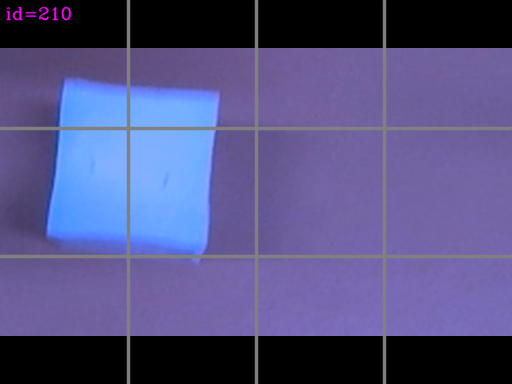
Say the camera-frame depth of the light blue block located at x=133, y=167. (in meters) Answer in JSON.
{"answer_m": 0.307}

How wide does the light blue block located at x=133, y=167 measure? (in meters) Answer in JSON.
{"answer_m": 0.059}

